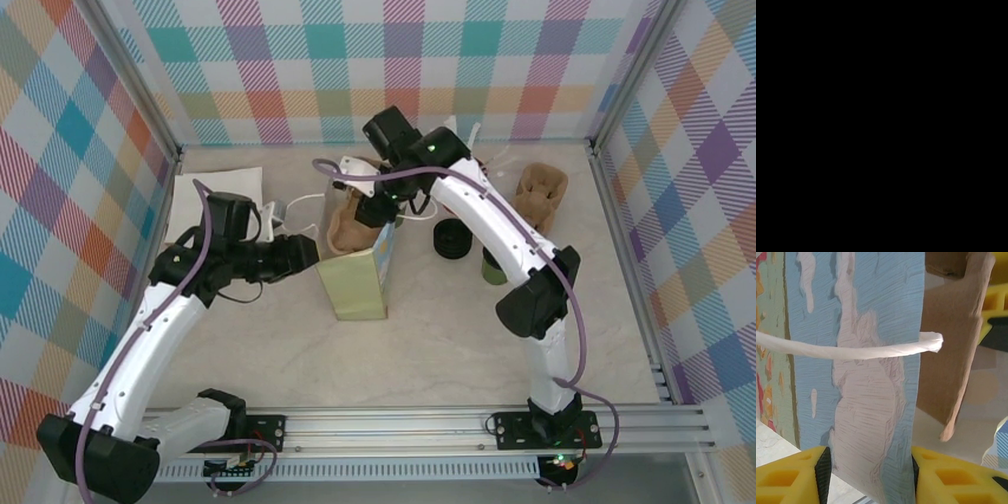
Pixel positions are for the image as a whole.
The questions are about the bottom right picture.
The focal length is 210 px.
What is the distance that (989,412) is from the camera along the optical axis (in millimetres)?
174

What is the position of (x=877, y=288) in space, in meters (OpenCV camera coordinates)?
(-0.002, -0.038, 0.087)

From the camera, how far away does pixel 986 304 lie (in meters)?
0.130

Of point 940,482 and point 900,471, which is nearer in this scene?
point 940,482

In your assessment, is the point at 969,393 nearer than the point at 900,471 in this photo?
No

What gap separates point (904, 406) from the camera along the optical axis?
3.23 inches

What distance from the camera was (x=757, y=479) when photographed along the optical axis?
5.9 centimetres

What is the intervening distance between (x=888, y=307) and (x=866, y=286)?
0.016 meters

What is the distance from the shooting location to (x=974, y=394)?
18.4 centimetres

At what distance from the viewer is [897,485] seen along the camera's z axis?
0.084 meters

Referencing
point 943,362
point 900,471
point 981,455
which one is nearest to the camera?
point 900,471

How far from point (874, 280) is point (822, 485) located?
0.281 ft

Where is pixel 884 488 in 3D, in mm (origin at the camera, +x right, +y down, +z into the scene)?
(1, 49, 91)

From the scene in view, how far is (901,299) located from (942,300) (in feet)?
0.098

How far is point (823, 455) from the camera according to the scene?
3.08 inches

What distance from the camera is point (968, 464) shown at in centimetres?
7.3

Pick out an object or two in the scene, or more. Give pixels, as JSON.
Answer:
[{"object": "blue-and-pink printed bag wall", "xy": [868, 384]}, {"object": "white twisted handle", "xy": [858, 351]}]
